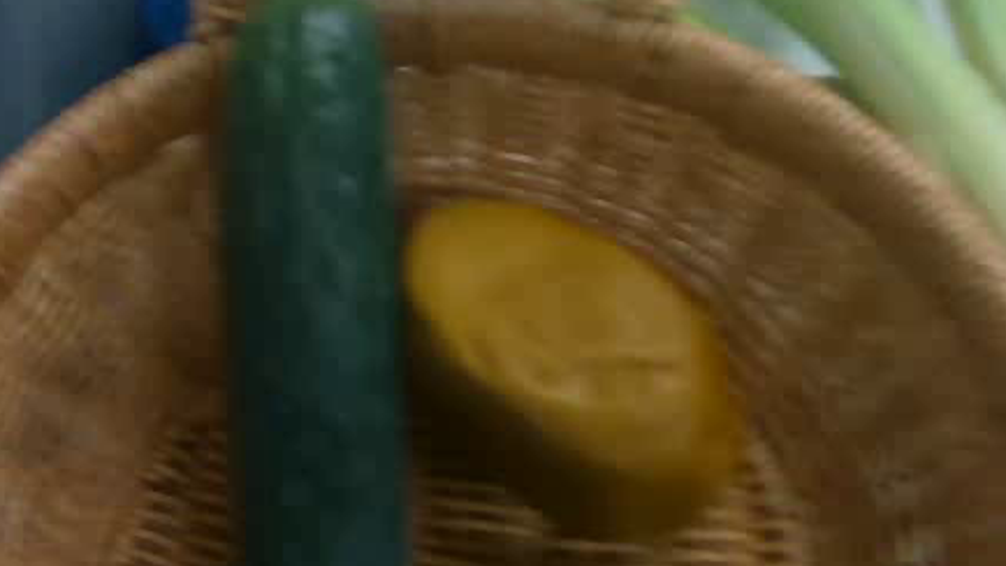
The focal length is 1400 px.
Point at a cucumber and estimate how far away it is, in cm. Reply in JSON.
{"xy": [311, 265], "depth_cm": 29.4}
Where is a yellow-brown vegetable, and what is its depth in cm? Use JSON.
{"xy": [576, 367], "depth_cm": 30.0}
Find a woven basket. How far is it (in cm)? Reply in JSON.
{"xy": [19, 520], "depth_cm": 35.1}
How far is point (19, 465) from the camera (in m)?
0.352
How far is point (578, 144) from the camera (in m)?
0.341
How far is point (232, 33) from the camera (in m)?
0.317
